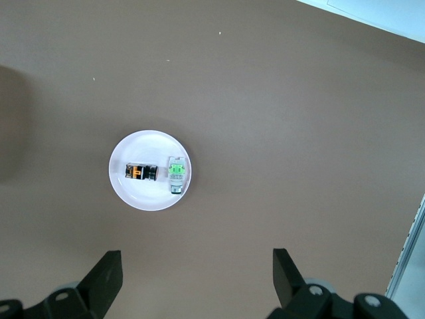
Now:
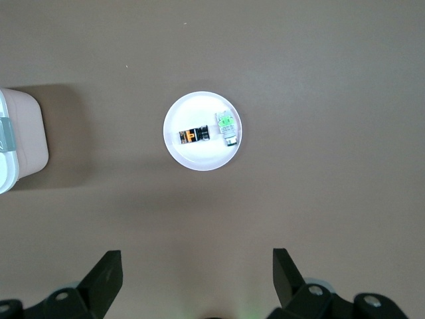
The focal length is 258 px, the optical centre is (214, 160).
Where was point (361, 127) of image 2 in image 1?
[299, 211]
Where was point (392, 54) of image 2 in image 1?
[343, 156]
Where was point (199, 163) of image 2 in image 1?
[138, 199]
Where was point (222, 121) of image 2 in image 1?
[172, 169]
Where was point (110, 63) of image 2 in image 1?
[76, 69]
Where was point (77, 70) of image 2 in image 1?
[36, 63]
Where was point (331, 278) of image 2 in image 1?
out of view
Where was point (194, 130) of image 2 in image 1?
[142, 168]
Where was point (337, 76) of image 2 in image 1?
[292, 160]
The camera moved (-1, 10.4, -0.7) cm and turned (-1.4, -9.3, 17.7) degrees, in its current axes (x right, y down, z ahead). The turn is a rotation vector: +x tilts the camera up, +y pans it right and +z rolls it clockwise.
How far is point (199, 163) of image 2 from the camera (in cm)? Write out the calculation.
Match in image 1: (138, 199)
Lens distortion: small
Without the rotation = (138, 199) rotated by (1.4, 9.3, -17.7) degrees = (195, 206)
Disparity in y = 206 - 163 = 43 px
Pixels from centre = 206 - 160 = 46 px
Depth = (focal length * move down - pixels from centre * move ahead) / disparity = (258 * 10.4 - 46 * (-0.7)) / 43 = (2683.2 - (-32.2)) / 43 = 2715.4 / 43 = 63.1 cm
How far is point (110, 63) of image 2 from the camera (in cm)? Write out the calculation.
Match in image 1: (76, 69)
Lens distortion: small
Without the rotation = (76, 69) rotated by (1.4, 9.3, -17.7) degrees = (105, 106)
Disparity in y = 106 - 63 = 43 px
Pixels from centre = 106 - 160 = -54 px
Depth = (focal length * move down - pixels from centre * move ahead) / disparity = (258 * 10.4 - (-54) * (-0.7)) / 43 = (2683.2 - 37.8) / 43 = 2645.4 / 43 = 61.5 cm
